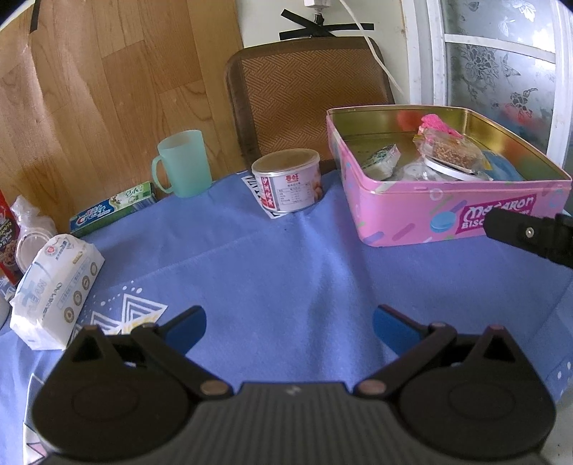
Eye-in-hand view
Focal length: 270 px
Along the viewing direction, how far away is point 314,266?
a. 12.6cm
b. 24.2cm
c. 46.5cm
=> b
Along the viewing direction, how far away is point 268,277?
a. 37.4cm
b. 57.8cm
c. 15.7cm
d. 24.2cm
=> d
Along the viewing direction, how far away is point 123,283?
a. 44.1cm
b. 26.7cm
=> b
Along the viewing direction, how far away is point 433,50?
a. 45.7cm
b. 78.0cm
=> a
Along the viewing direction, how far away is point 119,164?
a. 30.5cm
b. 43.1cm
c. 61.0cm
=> b
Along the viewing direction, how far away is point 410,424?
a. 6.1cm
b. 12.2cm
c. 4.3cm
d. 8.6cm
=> c
